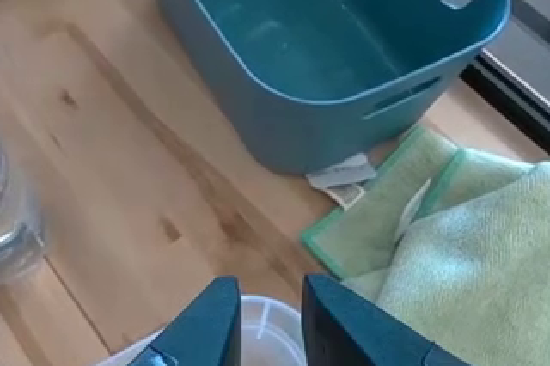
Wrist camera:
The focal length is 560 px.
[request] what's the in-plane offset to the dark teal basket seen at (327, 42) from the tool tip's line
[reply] Right by 70 millimetres; up by 22 millimetres.
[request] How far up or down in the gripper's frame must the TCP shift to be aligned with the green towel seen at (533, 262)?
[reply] Down by 84 millimetres.
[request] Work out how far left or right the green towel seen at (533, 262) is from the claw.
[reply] Right by 162 millimetres.
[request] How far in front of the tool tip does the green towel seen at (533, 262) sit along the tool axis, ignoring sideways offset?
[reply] Roughly 194 millimetres.
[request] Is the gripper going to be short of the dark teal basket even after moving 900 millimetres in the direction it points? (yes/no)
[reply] No.
